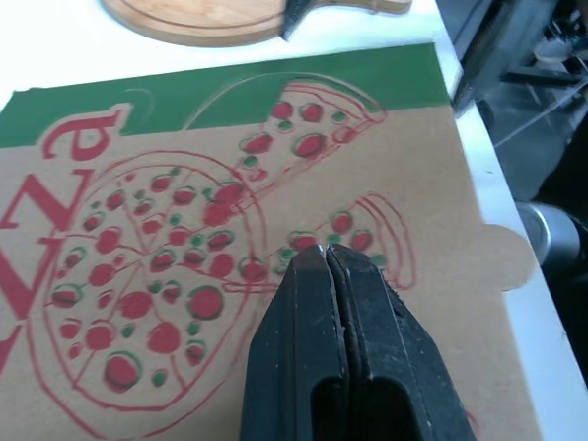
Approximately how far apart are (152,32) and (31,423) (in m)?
0.288

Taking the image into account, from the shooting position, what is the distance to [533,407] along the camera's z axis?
87 millimetres

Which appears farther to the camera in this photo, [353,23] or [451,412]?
[353,23]

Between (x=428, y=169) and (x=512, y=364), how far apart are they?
0.060m

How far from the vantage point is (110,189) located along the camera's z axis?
0.147 metres

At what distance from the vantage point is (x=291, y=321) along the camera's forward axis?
0.066 meters

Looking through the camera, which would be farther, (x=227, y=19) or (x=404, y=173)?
(x=227, y=19)

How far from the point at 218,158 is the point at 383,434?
10.9 cm

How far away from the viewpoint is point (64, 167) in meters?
0.159

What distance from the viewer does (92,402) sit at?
0.099 metres

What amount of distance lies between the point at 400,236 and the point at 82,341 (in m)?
0.096

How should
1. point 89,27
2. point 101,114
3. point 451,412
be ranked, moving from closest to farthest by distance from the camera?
point 451,412
point 101,114
point 89,27

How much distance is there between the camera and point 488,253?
0.105 metres

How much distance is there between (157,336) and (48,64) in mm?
264

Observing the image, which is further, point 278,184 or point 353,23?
point 353,23

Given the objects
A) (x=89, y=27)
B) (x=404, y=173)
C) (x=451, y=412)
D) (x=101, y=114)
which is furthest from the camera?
(x=89, y=27)

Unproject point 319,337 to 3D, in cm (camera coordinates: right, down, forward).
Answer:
(0.4, 1.9, 6.3)

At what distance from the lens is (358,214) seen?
0.118 meters

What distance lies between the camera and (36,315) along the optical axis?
119 mm

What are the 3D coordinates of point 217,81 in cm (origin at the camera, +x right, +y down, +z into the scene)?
(-3.2, -5.9, 16.4)

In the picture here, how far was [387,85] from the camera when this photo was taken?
0.141m

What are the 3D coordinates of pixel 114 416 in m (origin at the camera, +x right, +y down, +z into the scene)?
(-0.045, 0.049, 0.096)

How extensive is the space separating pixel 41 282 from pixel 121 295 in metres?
0.032
